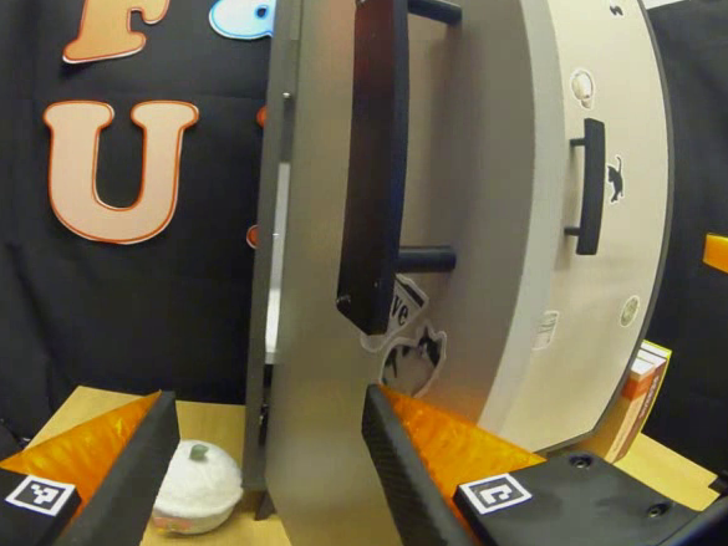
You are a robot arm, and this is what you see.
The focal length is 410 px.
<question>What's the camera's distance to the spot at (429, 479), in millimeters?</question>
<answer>95 millimeters</answer>
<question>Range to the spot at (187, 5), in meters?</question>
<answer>0.535 meters</answer>
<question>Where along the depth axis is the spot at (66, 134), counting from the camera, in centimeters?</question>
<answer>53.4 centimeters</answer>
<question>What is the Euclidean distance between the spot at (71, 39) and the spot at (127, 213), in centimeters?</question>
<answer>42.8 centimeters</answer>
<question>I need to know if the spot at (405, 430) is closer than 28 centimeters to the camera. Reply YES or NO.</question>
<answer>YES</answer>
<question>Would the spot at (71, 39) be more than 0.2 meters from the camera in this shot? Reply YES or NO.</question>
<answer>YES</answer>
